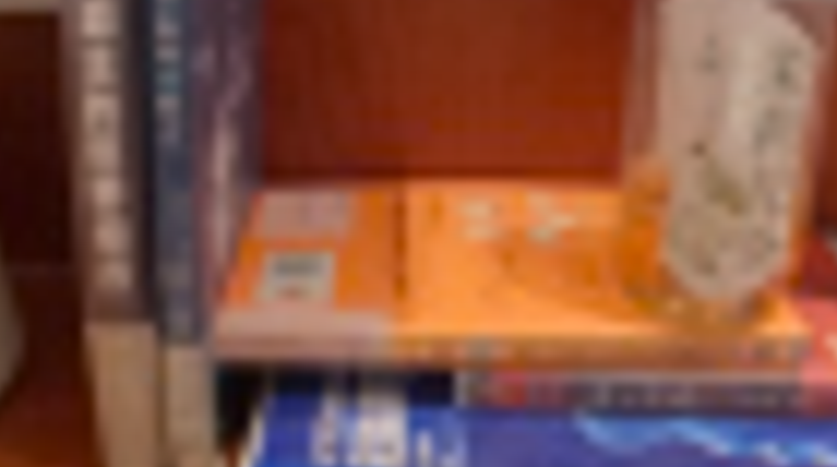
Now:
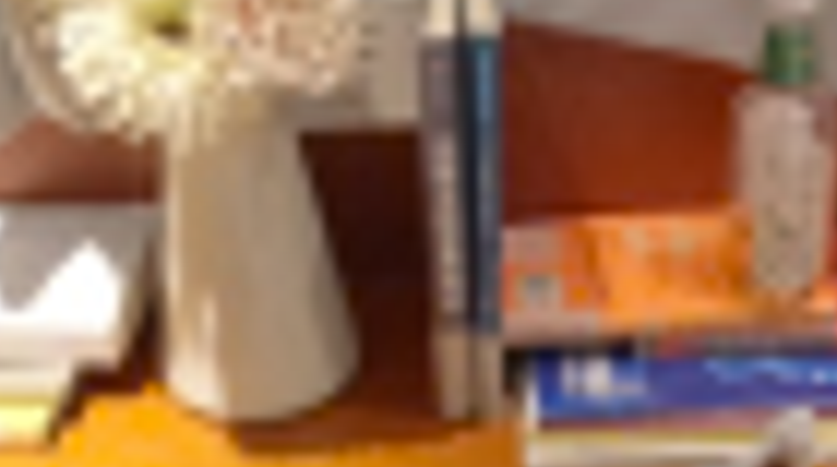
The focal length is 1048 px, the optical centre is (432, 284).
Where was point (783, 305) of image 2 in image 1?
[716, 324]
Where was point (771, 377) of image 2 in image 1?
[688, 450]
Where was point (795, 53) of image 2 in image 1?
out of view
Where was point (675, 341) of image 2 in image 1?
[521, 376]
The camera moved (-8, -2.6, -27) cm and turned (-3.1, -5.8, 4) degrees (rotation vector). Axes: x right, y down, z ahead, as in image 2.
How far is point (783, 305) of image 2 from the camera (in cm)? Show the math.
Match in image 1: (716, 324)
Lens distortion: too large to triangulate
Depth ≈ 61.8 cm
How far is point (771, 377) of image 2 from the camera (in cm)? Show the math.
Match in image 1: (688, 450)
Lens distortion: too large to triangulate
Depth ≈ 61.2 cm
